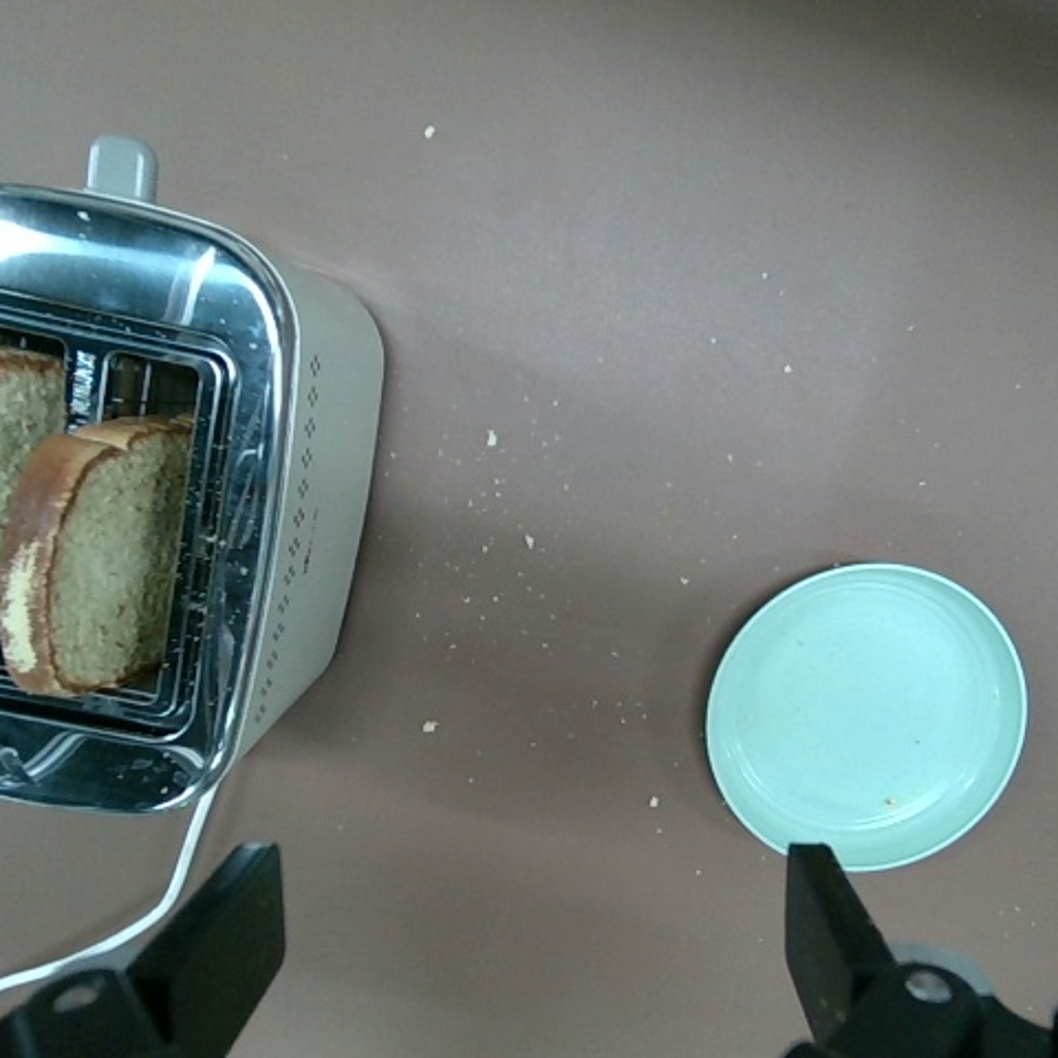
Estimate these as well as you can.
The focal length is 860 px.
To get the mint-green plate at <865, 710> over to the slice, would it have to move closer to the camera or farther from the camera?
closer
Compared with the mint-green plate at <865, 710>, is the toaster on the right or the left in the picture?
left
I need the mint-green plate at <865, 710> at the slice. Do I move it left or right in the picture?
left
Would you say the mint-green plate at <865, 710> is closer to the viewer than the toaster, or farther from the viewer?
farther
